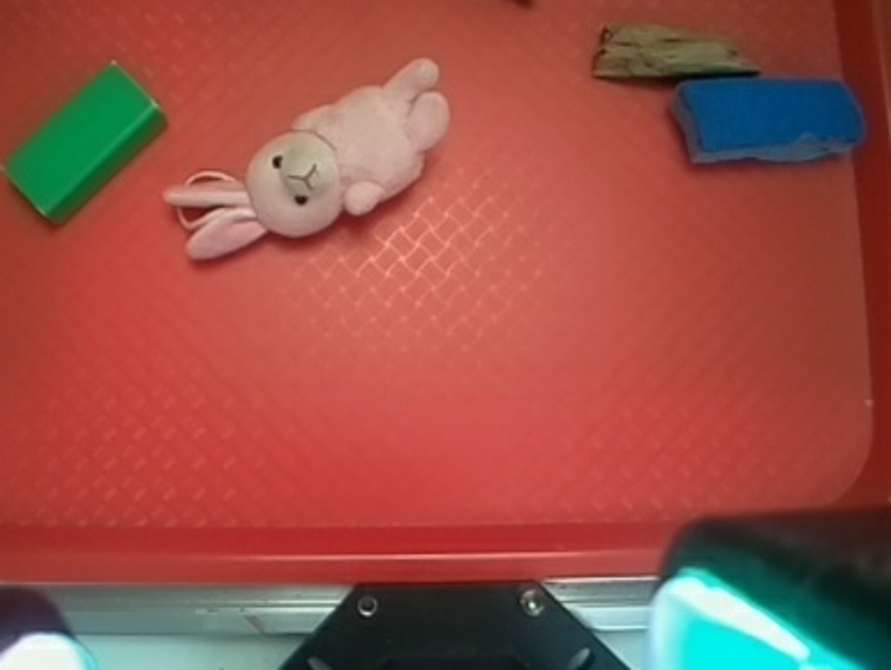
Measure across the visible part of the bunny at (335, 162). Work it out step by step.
Real span: about 10.1 cm
Edge pixels: (195, 230), (449, 109)
Apparent span = sqrt((449 - 195)^2 + (230 - 109)^2) = 281 px
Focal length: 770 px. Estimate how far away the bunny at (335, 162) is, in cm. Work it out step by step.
Distance from the camera = focal length * real span / apparent span = 770 * 10.1 / 281 = 27.7 cm
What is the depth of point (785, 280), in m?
0.30
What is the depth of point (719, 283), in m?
0.30
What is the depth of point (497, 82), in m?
0.30
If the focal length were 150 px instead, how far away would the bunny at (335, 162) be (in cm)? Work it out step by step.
Distance from the camera = focal length * real span / apparent span = 150 * 10.1 / 281 = 5.4 cm
